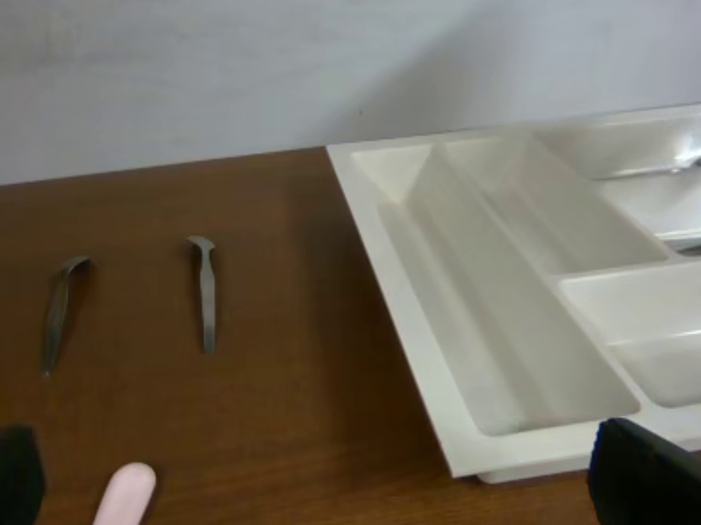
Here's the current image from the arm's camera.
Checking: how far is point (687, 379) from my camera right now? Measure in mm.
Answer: About 332mm.
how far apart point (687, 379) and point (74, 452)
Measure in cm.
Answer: Somewhere around 33.6cm.
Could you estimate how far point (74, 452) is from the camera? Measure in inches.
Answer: It's 11.8in away.
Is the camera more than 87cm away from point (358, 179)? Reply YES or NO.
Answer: NO
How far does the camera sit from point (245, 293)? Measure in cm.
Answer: I'd say 40.9cm.
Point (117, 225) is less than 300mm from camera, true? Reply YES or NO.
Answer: NO
